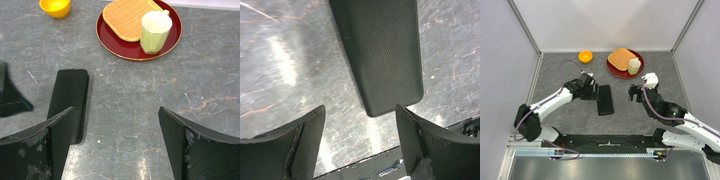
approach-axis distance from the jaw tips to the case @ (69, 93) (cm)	19.6
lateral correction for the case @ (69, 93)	left
